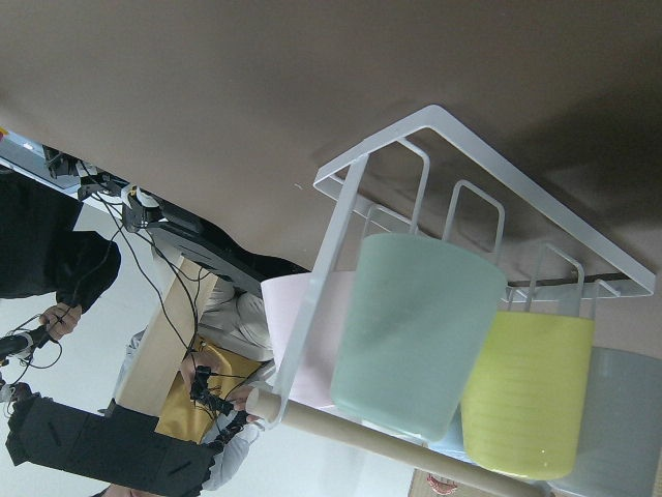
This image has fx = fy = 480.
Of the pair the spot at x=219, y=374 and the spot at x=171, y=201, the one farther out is the spot at x=219, y=374.
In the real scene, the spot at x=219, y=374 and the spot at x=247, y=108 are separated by 1.389 m, point to point.
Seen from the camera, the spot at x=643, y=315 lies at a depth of 0.414 m.
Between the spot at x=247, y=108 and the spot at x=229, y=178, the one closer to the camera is the spot at x=247, y=108.
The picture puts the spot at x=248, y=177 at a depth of 0.427 m.
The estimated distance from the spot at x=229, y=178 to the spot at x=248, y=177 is 0.028 m.
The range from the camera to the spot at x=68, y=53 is 0.333 m.
